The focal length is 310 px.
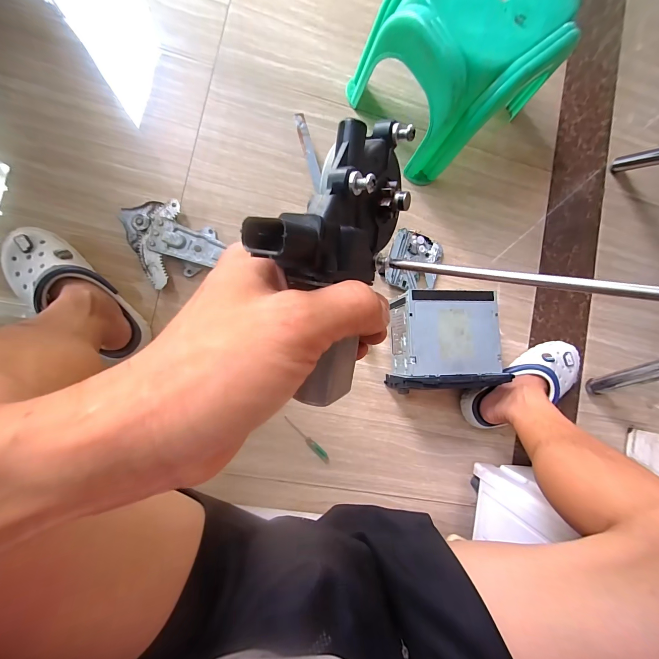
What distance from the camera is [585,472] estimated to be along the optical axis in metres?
0.355

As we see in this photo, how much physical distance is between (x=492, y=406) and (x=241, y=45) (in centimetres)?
87.9

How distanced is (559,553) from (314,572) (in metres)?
0.238

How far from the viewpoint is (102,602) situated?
22.4cm

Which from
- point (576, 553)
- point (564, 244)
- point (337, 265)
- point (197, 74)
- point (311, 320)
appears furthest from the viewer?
point (564, 244)

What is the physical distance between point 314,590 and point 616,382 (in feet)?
2.317

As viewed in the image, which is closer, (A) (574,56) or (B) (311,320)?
(B) (311,320)

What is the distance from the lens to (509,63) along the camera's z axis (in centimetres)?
46.4

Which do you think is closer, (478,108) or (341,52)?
(478,108)

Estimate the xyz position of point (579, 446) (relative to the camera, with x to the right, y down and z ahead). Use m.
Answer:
(0.320, 0.149, 0.395)

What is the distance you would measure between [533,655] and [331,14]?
1.035m

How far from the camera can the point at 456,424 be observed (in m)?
0.668

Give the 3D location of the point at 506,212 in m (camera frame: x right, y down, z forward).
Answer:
(0.389, -0.257, 0.680)

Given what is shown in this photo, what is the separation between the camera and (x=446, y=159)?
24.20 inches

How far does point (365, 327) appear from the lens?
0.132 m

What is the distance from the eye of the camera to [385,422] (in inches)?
25.24

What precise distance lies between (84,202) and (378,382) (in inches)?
25.78

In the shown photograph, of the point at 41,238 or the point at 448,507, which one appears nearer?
the point at 41,238

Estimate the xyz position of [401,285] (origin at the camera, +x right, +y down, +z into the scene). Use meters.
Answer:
(0.149, -0.092, 0.641)

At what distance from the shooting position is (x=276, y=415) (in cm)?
60.1

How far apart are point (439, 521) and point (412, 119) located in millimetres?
856

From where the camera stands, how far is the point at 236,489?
565mm

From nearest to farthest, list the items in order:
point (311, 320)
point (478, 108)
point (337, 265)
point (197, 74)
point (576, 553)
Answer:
point (311, 320)
point (337, 265)
point (576, 553)
point (478, 108)
point (197, 74)
